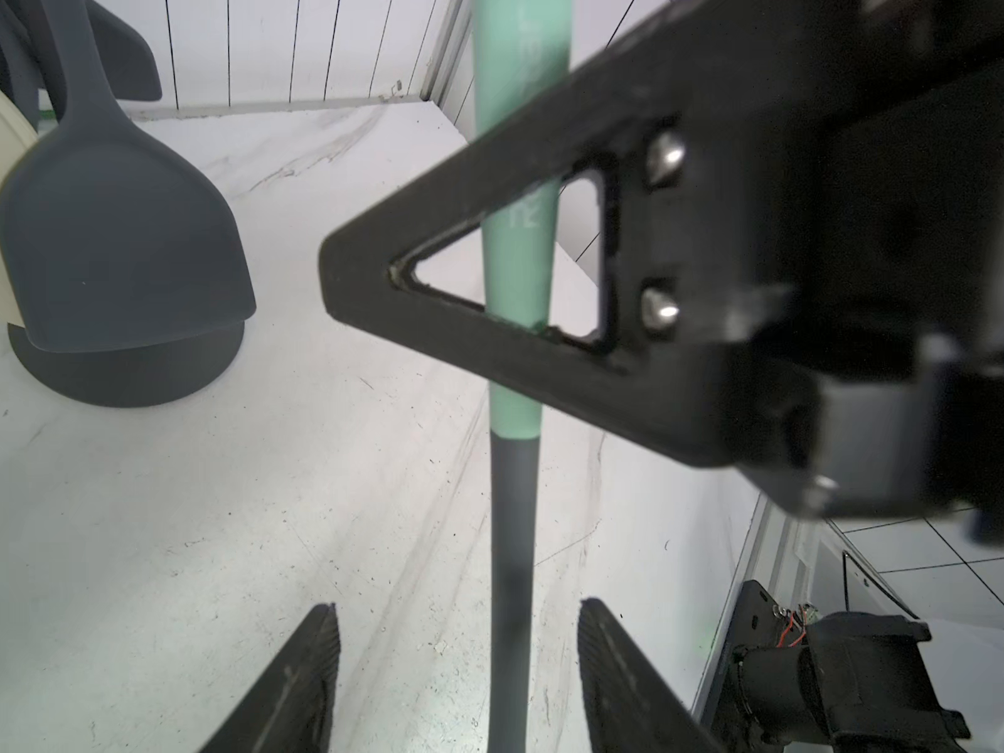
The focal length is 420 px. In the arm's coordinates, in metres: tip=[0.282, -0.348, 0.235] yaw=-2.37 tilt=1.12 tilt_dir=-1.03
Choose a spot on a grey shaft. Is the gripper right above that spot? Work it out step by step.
Grey shaft: at (512, 520)
Where the gripper would land: (302, 663)
Offset right in the picture: about 0.008 m
Offset up in the picture: about 0.017 m
Picture right, in the arm's axes = (cos(yaw), sin(yaw)) = (cos(-2.37), sin(-2.37)) = (-0.717, -0.697)
Picture up, in the arm's axes = (-sin(yaw), cos(yaw)) = (0.697, -0.717)
Move = offset right * picture right + offset up * picture up = 0.008 * (-0.717, -0.697) + 0.017 * (0.697, -0.717) = (0.006, -0.018) m
Goal = tip + move = (0.282, -0.348) + (0.006, -0.018) = (0.288, -0.366) m
Distance to move = sqrt(0.006^2 + (-0.018)^2) = 0.019 m
Lined up (within 0.02 m)? 0.019 < 0.02, so yes
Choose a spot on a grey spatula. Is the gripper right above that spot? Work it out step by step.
Grey spatula: at (122, 228)
Where the gripper would land: (302, 663)
Offset right in the picture: about -0.127 m
Offset up in the picture: about 0.146 m
Picture right, in the arm's axes = (cos(yaw), sin(yaw)) = (cos(-2.37), sin(-2.37)) = (-0.717, -0.697)
Picture up, in the arm's axes = (-sin(yaw), cos(yaw)) = (0.697, -0.717)
Move = offset right * picture right + offset up * picture up = -0.127 * (-0.717, -0.697) + 0.146 * (0.697, -0.717) = (0.193, -0.016) m
Goal = tip + move = (0.282, -0.348) + (0.193, -0.016) = (0.475, -0.364) m
Distance to move = sqrt(0.193^2 + (-0.016)^2) = 0.194 m
Lined up (within 0.02 m)? 0.194 >= 0.02, so no
